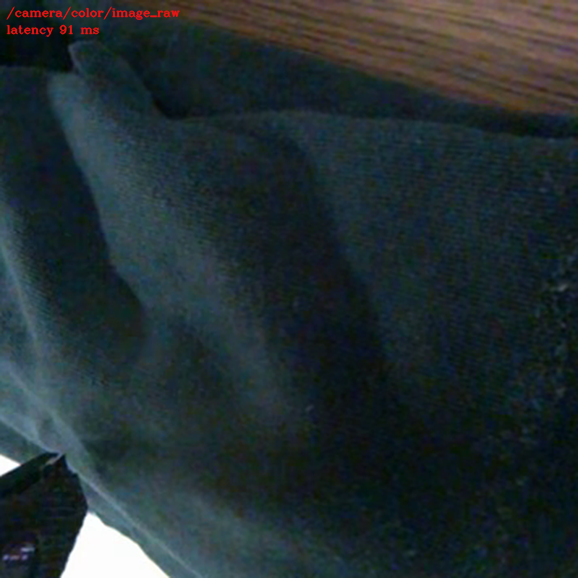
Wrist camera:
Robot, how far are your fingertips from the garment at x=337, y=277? ~4.1 centimeters
